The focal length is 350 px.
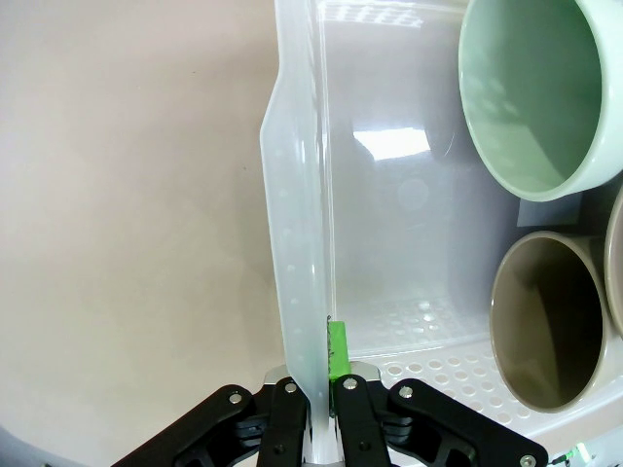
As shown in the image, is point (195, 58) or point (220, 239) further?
point (220, 239)

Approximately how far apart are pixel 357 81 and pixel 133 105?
11.1 cm

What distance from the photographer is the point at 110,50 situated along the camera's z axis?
0.142 m

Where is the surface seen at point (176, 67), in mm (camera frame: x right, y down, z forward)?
(-65, -82, 148)

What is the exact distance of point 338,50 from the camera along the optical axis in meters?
0.147

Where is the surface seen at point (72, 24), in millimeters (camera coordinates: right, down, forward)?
(-130, -116, 134)

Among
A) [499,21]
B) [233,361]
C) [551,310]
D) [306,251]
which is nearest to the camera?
[306,251]

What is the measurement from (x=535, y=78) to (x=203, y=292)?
0.701 feet

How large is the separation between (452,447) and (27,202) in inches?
9.88

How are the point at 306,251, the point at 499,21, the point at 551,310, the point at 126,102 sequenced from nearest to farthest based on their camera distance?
the point at 306,251 < the point at 499,21 < the point at 126,102 < the point at 551,310

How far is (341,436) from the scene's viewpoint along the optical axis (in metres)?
0.078

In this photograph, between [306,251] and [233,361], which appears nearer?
[306,251]

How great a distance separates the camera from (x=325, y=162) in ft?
0.548

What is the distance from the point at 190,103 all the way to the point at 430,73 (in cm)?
11.7

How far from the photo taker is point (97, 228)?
180mm

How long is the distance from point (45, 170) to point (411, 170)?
0.209 meters

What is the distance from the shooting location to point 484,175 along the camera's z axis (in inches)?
6.79

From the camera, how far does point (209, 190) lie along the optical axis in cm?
17.1

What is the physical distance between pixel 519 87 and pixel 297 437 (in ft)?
0.575

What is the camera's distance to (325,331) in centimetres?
10.2

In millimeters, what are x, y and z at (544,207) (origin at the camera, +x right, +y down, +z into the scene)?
(139, -18, 178)

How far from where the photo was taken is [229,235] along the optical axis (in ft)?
0.594

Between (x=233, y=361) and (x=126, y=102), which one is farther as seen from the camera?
(x=233, y=361)
